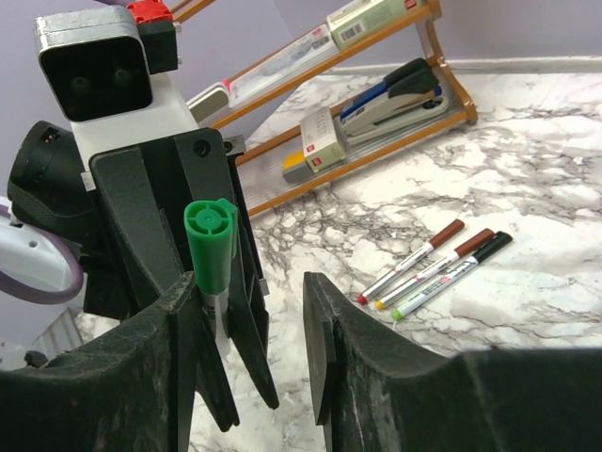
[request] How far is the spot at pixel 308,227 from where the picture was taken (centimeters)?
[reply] 58
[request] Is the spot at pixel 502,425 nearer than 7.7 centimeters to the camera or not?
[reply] Yes.
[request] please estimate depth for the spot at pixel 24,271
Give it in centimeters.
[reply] 28
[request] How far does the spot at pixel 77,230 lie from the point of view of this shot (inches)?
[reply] 10
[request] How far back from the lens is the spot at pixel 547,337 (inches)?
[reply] 14
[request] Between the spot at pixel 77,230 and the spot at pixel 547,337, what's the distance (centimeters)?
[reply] 37
